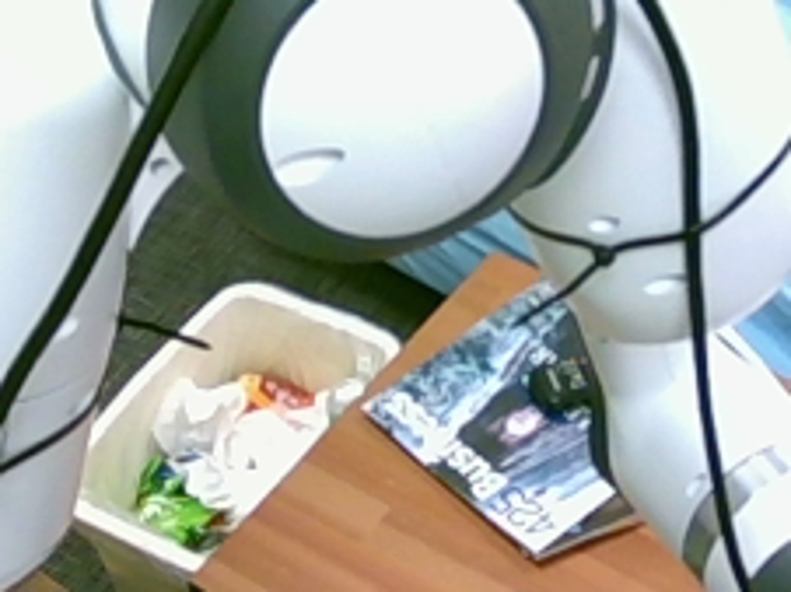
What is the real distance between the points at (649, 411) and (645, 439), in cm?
1.4
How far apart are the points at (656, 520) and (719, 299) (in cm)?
23.4
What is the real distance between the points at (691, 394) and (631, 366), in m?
0.042
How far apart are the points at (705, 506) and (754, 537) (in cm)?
3.3
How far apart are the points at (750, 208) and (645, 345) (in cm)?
7.3
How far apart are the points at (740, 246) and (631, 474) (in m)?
0.255
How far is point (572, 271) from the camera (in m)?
0.476
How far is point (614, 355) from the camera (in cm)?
64.8
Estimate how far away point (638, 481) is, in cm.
68.7
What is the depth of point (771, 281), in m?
0.478
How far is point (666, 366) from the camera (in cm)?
67.2
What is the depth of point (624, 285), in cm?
46.7
